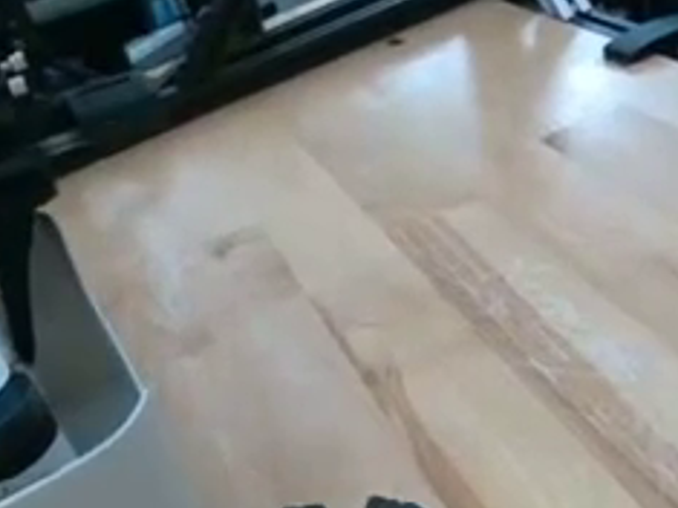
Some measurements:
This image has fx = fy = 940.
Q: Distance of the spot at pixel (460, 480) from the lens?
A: 11.7 inches
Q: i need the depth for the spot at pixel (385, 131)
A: 21.9 inches
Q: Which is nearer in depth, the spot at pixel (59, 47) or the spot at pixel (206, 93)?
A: the spot at pixel (206, 93)
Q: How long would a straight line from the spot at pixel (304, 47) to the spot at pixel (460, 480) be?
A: 17.9 inches
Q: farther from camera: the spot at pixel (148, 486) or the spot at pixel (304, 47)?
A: the spot at pixel (304, 47)
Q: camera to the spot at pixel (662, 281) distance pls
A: 14.0 inches
